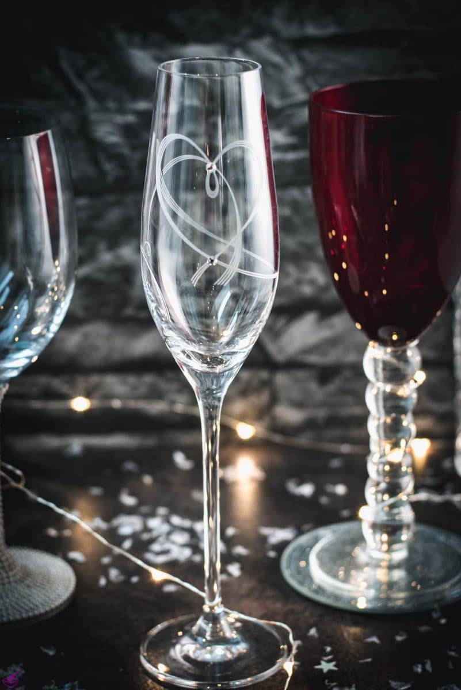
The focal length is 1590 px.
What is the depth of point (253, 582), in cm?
69.7
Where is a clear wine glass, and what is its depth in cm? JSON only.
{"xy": [208, 314], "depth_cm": 58.5}
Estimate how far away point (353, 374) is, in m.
0.884
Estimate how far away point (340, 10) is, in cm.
80.7
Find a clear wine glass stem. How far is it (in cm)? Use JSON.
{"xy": [210, 486], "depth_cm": 62.0}
